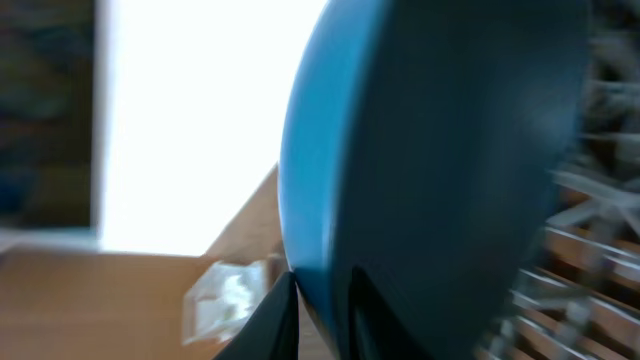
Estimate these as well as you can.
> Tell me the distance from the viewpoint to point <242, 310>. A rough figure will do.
Roughly 75 centimetres from the viewpoint.
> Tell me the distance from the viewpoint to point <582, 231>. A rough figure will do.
Roughly 23 centimetres from the viewpoint.
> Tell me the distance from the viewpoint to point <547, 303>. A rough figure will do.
Roughly 25 centimetres from the viewpoint.
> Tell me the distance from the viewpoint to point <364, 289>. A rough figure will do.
Roughly 8 centimetres from the viewpoint.
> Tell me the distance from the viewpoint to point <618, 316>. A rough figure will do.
Roughly 21 centimetres from the viewpoint.
